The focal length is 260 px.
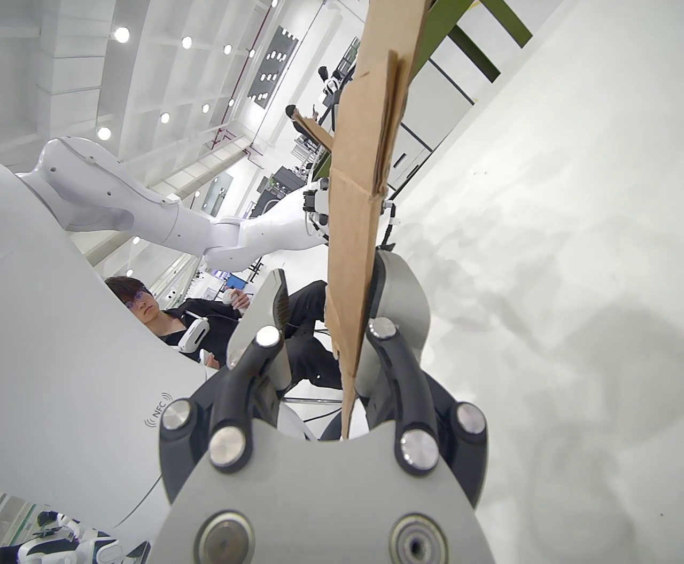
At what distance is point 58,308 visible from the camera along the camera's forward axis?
0.24 m

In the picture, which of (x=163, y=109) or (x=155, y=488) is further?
(x=163, y=109)

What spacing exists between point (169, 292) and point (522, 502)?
16.796ft

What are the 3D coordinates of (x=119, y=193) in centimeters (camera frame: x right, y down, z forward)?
(-33.2, -12.2, 39.6)

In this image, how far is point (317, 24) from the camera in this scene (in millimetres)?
5048

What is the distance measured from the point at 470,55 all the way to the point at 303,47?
242.76 inches

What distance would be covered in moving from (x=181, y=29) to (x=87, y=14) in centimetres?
146.1

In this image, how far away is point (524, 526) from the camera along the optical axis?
0.15m

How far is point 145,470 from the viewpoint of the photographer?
0.817ft

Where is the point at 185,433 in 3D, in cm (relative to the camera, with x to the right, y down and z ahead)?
(-3.6, 4.1, 6.2)

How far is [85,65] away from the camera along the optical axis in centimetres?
283.3

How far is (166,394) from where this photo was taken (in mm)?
291

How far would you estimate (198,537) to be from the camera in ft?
0.14

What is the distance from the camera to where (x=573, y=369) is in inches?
6.63

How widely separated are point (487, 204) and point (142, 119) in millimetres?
5312

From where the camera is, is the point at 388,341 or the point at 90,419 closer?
the point at 388,341

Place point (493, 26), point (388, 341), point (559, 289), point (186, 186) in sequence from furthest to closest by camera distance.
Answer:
point (186, 186), point (493, 26), point (559, 289), point (388, 341)
